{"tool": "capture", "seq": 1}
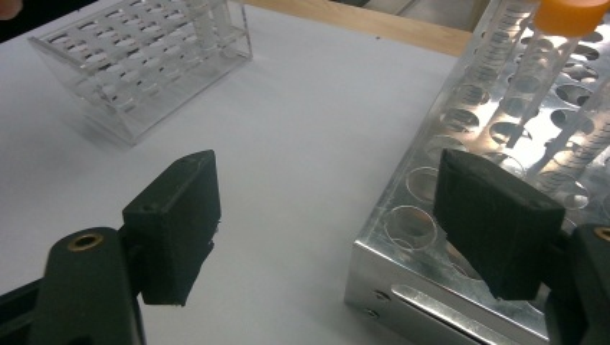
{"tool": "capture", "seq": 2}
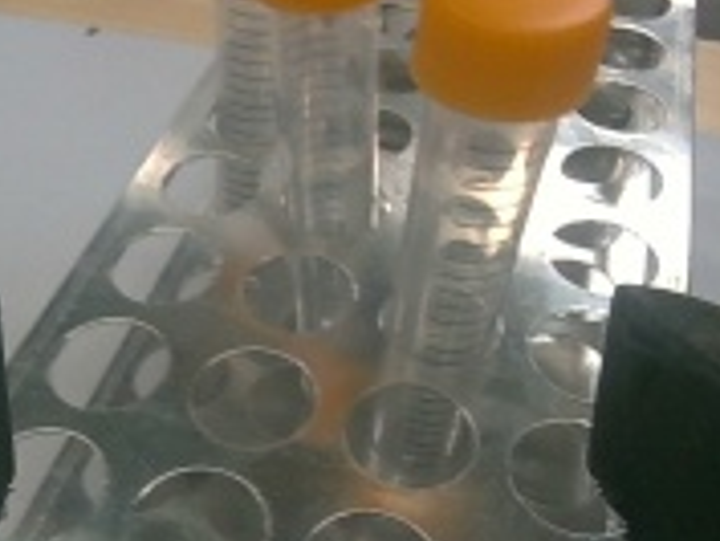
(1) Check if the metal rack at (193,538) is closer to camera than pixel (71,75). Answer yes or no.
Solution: Yes
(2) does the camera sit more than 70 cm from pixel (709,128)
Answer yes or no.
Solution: No
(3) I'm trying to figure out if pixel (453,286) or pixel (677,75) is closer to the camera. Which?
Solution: Pixel (453,286)
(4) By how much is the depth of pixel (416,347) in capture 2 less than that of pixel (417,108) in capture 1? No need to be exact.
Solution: 14 cm
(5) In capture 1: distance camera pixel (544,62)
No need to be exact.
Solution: 13 cm
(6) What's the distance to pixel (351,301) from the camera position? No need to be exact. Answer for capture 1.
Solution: 17 cm
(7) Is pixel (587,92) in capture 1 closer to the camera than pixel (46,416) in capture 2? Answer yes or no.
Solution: No
